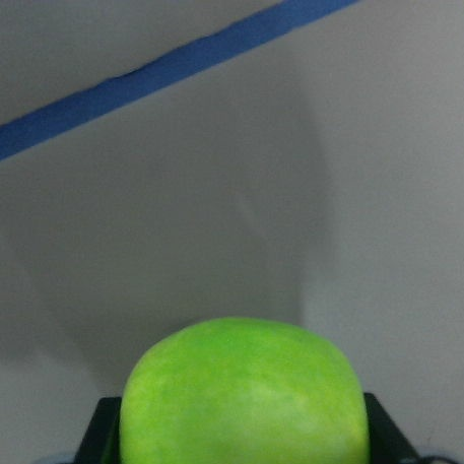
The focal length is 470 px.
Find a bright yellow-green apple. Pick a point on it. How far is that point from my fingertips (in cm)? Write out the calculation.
Where the fingertips would meet: pixel (234, 413), depth ≈ 16.0 cm
Bright yellow-green apple: pixel (237, 401), depth ≈ 12.6 cm
Forward = object depth − fingertip depth = 12.6 − 16.0 = -3.4 cm
Right of the fingertips ≈ -0.2 cm
Down from the fingertips ≈ -1.6 cm
Distance = √(forward² + right² + down²) = √((-3.4)² + (-0.2)² + (-1.6)²) = 3.8 cm
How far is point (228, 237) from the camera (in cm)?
18.2
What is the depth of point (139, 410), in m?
0.134
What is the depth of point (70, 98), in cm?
16.3
